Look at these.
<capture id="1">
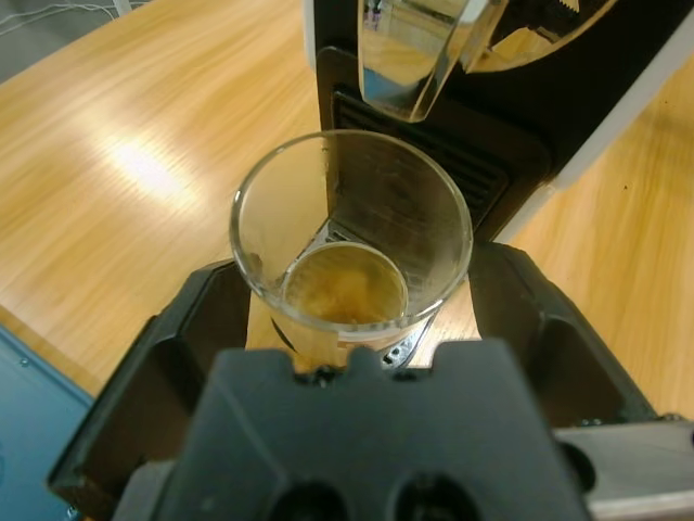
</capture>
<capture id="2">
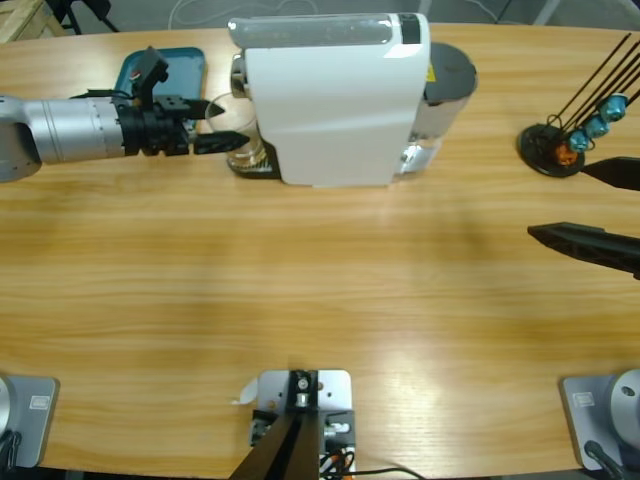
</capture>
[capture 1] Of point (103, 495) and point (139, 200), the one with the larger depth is point (139, 200).
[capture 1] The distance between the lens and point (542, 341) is 0.080 meters.
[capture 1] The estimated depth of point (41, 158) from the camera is 0.228 meters.
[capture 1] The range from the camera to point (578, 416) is 0.073 meters.
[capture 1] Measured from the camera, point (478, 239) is 0.137 meters away.
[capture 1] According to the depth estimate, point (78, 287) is 0.190 meters from the camera.
